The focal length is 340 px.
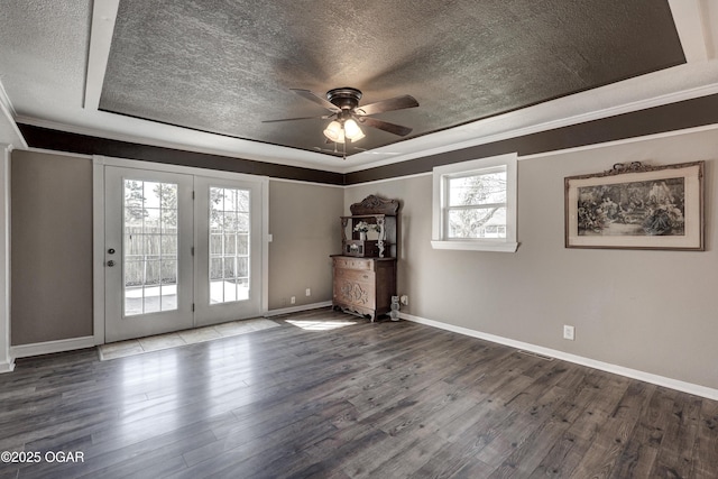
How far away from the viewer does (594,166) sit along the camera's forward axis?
3.24 m

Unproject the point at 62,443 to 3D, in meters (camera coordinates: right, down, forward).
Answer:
(-1.84, 1.26, 2.09)

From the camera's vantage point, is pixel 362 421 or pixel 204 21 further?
pixel 362 421

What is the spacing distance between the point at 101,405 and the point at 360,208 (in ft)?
13.3

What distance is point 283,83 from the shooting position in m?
2.60

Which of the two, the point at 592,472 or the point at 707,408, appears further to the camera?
the point at 707,408

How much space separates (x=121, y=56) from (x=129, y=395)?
2.52 m

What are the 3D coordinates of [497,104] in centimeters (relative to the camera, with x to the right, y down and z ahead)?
(125, -122, 304)

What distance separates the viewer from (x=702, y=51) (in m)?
2.10

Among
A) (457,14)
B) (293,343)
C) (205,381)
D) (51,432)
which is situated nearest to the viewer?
(457,14)

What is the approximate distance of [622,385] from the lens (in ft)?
9.51

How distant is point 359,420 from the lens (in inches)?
93.4

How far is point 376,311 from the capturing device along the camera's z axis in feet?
16.0

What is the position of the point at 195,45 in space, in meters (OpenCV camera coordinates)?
(-1.02, -1.21, 2.10)

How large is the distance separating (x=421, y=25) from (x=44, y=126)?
13.0ft

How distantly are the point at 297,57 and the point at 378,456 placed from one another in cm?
254

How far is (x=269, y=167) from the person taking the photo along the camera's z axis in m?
5.20

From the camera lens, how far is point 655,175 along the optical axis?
9.47 ft

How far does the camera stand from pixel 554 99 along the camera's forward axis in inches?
114

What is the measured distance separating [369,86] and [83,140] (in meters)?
3.35

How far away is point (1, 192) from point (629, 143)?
5.73m

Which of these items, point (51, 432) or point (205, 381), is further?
point (205, 381)

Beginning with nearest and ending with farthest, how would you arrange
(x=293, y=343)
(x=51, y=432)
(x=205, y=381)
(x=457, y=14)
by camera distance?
(x=457, y=14) → (x=51, y=432) → (x=205, y=381) → (x=293, y=343)
